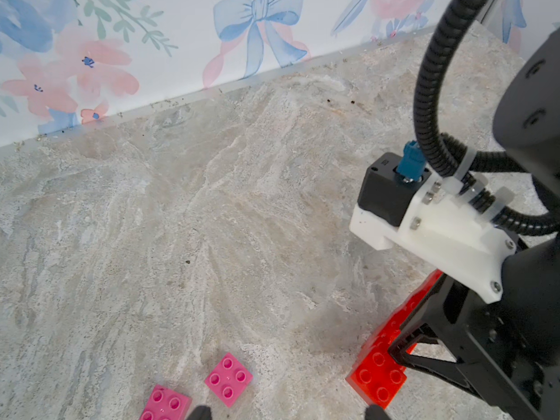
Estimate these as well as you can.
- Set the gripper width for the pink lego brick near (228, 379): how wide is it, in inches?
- 1.2 inches
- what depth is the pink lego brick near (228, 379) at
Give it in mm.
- 269 millimeters
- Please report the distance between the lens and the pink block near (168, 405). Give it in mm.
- 254 millimeters
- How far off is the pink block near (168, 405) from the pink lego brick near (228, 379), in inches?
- 2.0 inches
